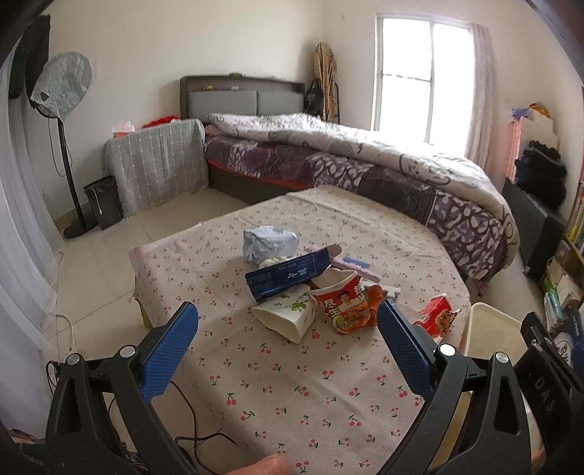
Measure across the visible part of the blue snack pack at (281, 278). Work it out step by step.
True size ~ 12.9 cm
Endpoints: (250, 289), (330, 263)
Apparent size = sqrt((330 - 250)**2 + (289 - 263)**2) = 84 px
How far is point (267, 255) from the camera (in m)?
0.407
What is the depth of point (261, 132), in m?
1.201
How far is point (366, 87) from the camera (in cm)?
223.6
